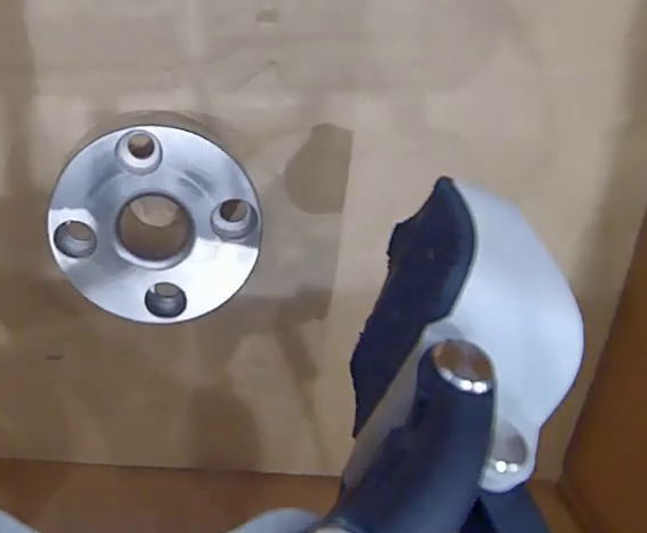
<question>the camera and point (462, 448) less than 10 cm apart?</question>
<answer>Yes.</answer>
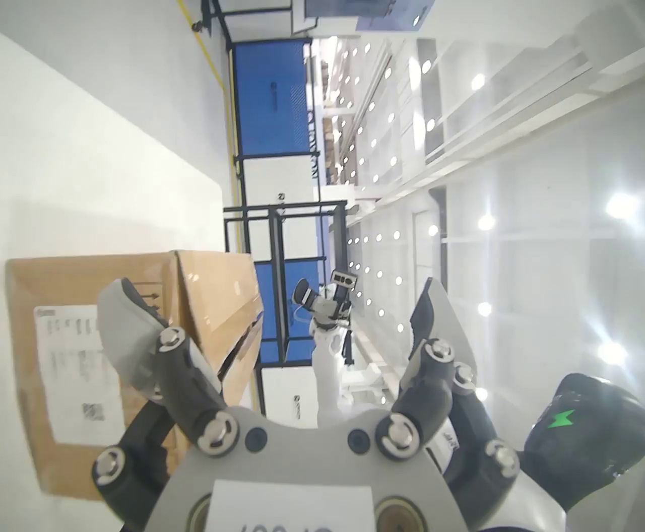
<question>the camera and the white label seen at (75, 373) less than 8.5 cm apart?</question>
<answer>No.</answer>
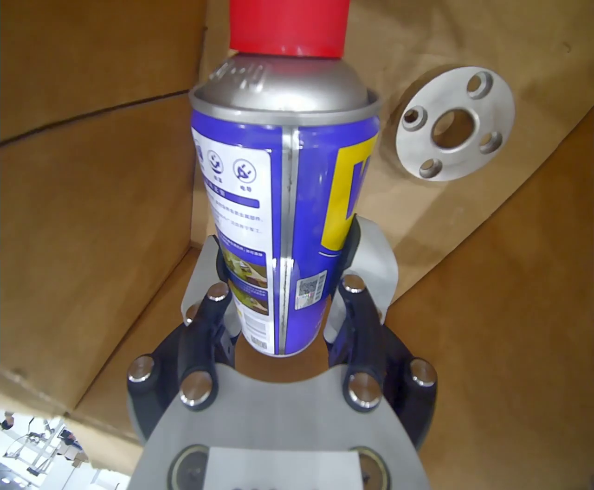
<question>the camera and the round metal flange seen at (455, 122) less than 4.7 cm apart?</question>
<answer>No.</answer>
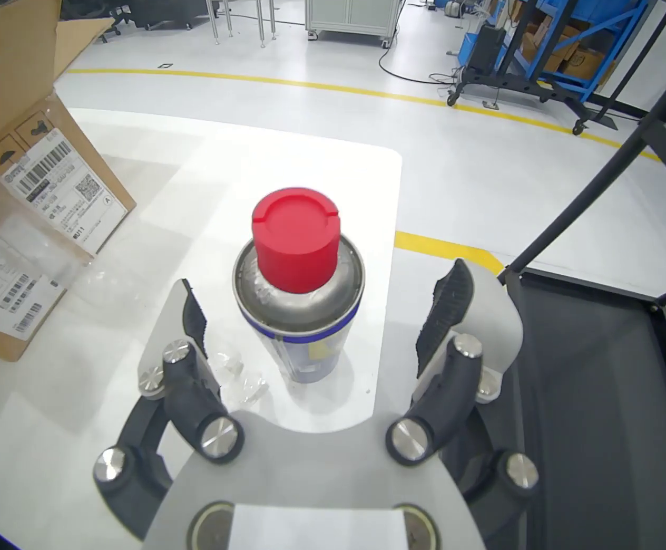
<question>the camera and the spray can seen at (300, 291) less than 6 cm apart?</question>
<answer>No.</answer>
